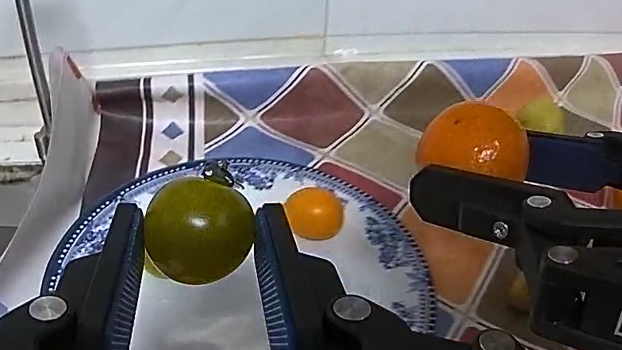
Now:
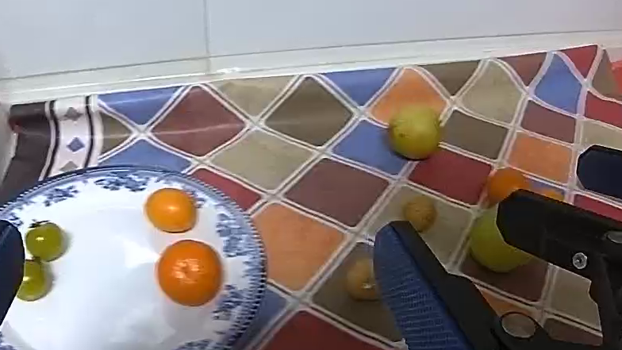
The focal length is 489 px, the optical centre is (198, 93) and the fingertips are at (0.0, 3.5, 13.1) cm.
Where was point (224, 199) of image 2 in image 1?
[368, 200]
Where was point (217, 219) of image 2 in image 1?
[366, 223]
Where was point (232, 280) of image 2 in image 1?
[397, 296]
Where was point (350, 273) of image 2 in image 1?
[513, 285]
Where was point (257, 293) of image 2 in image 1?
[430, 311]
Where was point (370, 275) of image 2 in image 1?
[527, 288]
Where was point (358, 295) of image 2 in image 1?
[525, 308]
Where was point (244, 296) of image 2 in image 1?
[416, 315]
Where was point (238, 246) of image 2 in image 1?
[396, 255]
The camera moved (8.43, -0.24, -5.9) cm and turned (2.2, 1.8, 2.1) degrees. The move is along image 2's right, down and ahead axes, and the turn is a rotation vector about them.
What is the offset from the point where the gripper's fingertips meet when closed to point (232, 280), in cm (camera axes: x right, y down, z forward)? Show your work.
Same point in image 1: (397, 296)
Lens distortion: too large to triangulate
Estimated depth ≈ 29.3 cm
Right of the camera ≈ 2.1 cm
Down from the camera ≈ 11.8 cm
Offset = (right, down, depth) - fingertips = (2.1, 11.8, 29.3) - (0.0, 3.5, 13.1) = (2.1, 8.3, 16.2) cm
Would closing now pinch that exact spot? no
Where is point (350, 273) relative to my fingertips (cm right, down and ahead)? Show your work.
Same point in image 1: (513, 285)
Lens distortion: too large to triangulate
Estimated depth ≈ 28.0 cm
Right of the camera ≈ 9.5 cm
Down from the camera ≈ 11.2 cm
Offset = (right, down, depth) - fingertips = (9.5, 11.2, 28.0) - (0.0, 3.5, 13.1) = (9.5, 7.7, 14.9) cm
Would closing now pinch that exact spot? no
